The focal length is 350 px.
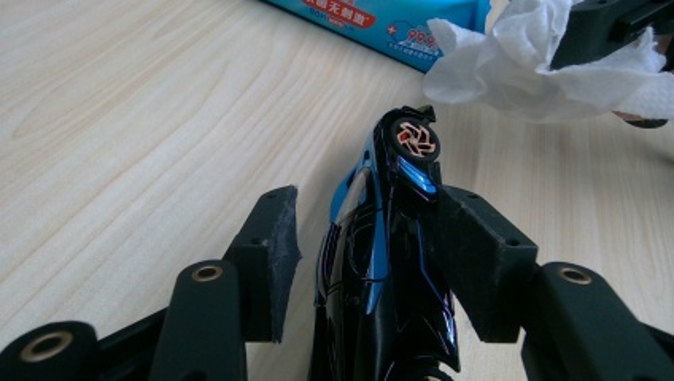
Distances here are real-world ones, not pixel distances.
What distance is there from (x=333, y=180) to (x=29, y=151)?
147 millimetres

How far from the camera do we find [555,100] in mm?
145

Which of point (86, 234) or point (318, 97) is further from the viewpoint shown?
point (318, 97)

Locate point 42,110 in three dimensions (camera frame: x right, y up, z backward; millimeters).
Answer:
(-150, 41, -174)

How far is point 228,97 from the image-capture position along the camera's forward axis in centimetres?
20.9

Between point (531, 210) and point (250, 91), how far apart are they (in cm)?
19.5

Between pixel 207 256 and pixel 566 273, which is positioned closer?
pixel 566 273

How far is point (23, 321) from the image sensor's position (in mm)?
127

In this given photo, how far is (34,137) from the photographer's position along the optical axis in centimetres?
16.5

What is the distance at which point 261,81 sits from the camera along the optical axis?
0.733ft

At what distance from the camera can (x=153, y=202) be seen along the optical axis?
163 millimetres

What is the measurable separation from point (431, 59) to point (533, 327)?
230 mm

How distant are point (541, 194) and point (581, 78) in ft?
0.38

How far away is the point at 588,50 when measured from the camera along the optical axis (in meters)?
0.12

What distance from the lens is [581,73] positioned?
0.13m

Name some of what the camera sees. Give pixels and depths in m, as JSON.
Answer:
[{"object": "wipe", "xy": [517, 67], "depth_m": 0.134}]

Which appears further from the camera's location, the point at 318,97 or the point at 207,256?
the point at 318,97

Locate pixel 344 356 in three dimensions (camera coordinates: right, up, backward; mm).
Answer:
(2, -43, -90)
